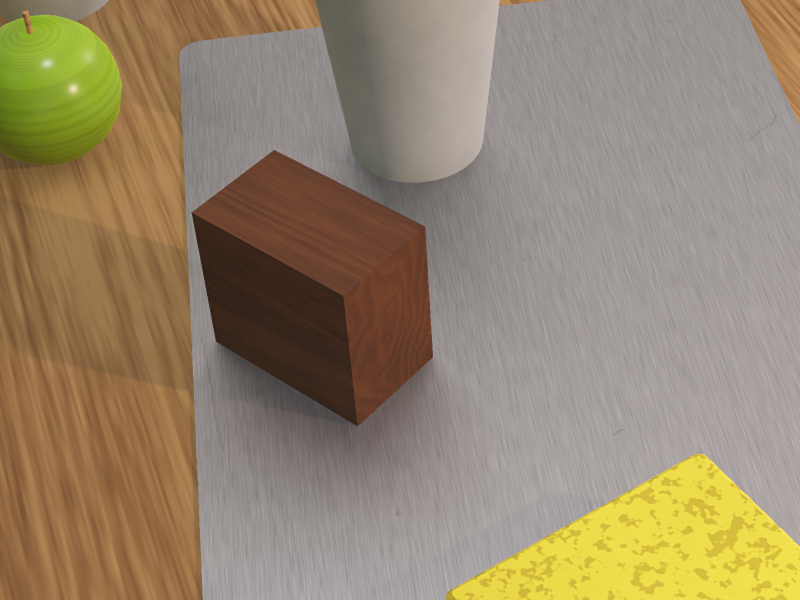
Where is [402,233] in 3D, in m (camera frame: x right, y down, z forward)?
(0.001, -0.023, 0.585)

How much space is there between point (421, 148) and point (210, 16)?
0.554ft

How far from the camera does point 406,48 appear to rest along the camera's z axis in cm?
64.9

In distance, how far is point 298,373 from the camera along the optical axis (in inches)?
24.28

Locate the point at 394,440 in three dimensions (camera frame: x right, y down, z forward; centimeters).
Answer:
(-0.2, 5.1, 60.5)

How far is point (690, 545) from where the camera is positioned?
51.9 centimetres

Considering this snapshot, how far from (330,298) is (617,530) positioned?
126 mm

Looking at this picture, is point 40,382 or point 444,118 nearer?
point 40,382

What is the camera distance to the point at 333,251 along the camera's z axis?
1.905 feet

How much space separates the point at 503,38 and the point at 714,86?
3.99 inches

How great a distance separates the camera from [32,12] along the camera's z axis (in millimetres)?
802

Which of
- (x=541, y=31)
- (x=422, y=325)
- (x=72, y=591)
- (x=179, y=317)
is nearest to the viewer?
(x=72, y=591)

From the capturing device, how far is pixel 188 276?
675mm

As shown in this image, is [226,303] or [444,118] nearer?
[226,303]

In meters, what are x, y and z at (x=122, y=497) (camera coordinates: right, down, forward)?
(-0.098, 0.070, 0.594)

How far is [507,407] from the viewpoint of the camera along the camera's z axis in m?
0.613

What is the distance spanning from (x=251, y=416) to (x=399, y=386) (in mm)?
56

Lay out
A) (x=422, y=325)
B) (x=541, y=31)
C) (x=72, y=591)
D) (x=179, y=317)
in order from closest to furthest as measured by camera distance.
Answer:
(x=72, y=591)
(x=422, y=325)
(x=179, y=317)
(x=541, y=31)

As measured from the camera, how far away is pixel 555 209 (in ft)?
2.263

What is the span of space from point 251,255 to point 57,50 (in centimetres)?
16.3

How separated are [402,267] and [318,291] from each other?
0.033 m

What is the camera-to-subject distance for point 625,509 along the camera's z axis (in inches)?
20.88

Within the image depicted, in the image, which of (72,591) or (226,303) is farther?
(226,303)
